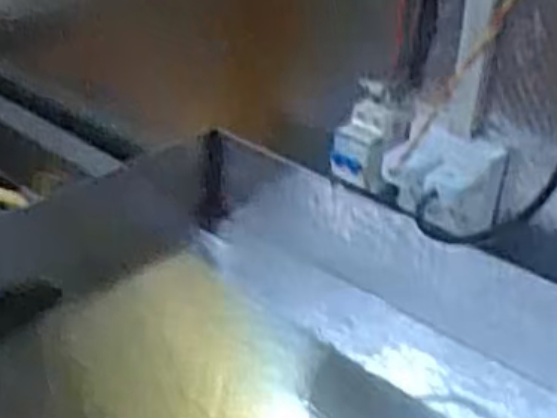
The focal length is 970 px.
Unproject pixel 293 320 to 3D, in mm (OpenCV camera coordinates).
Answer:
(14, 105, 912)

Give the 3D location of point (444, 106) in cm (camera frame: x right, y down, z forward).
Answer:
(14.5, -8.9, 85.6)

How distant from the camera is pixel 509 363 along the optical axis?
851 millimetres

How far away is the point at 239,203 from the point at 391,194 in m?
0.280

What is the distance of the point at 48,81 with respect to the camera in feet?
4.610

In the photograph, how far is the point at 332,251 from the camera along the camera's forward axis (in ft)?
3.419

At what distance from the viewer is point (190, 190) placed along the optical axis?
3.911 feet

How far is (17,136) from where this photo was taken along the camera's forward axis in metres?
1.422

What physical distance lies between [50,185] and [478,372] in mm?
752

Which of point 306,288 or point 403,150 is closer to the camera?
point 403,150

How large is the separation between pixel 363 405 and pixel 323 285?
0.143 metres

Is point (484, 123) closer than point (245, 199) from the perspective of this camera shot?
Yes

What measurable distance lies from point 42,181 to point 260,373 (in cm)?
63.9

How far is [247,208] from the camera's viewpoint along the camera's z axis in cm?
115.3

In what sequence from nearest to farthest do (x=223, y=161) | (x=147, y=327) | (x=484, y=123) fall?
(x=484, y=123) → (x=147, y=327) → (x=223, y=161)

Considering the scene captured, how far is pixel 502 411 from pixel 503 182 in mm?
198

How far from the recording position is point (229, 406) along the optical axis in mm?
901

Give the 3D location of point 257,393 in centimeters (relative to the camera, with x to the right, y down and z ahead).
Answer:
(-1.9, 16.9, 88.7)

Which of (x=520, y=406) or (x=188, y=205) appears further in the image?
(x=188, y=205)

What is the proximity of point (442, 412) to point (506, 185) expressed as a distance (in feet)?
0.680

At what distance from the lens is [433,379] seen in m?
0.856

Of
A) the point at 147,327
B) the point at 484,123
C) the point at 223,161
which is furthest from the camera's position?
the point at 223,161

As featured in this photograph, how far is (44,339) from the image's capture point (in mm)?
928
